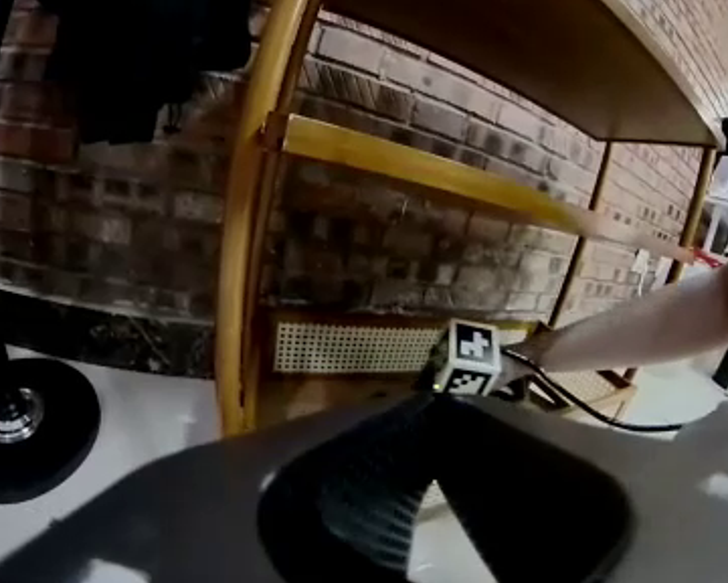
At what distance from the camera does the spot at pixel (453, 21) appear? It's 27.9 centimeters away.
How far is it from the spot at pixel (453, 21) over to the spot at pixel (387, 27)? Best guess: 11.7 centimeters.
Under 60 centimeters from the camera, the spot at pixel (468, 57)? Yes.
